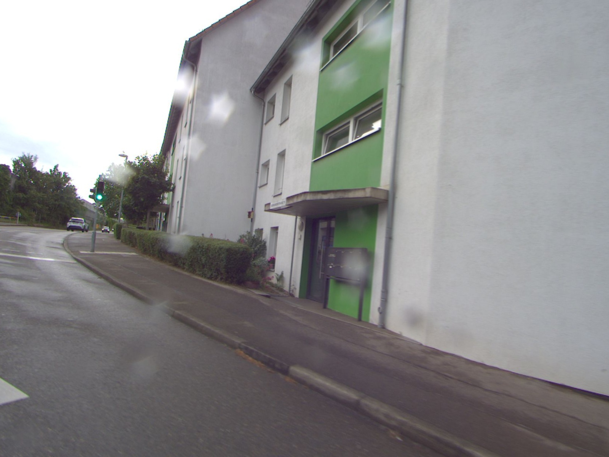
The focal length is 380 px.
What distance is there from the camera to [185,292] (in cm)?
847

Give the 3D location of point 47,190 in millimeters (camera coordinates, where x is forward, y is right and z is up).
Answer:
(65972, -46036, 6605)

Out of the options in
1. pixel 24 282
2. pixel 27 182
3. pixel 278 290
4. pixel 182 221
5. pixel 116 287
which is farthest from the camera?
pixel 27 182

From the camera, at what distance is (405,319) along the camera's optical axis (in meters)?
6.84

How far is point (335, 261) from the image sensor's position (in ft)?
29.5

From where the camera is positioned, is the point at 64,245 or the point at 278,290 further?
the point at 64,245

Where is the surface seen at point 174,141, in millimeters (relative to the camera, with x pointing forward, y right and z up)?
(28655, -9988, 6377)

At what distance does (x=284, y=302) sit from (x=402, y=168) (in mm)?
4536

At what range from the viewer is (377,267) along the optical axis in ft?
25.6

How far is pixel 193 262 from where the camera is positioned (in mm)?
12058

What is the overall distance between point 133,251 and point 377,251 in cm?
1469

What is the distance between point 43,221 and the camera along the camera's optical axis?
64.9 meters

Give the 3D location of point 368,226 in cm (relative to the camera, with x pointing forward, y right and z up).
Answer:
(828, 140, 5)

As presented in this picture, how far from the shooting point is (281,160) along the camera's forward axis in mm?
14680

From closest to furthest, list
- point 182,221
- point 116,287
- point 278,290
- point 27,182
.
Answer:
point 116,287
point 278,290
point 182,221
point 27,182

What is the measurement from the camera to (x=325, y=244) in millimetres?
11398

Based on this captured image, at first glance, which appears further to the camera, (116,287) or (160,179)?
(160,179)

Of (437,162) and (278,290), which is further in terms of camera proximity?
(278,290)

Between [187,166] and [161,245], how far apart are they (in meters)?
3.92

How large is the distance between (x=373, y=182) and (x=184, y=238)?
7474 mm

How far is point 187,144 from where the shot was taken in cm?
1810

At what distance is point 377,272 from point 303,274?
3.86 m

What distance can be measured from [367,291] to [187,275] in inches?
251
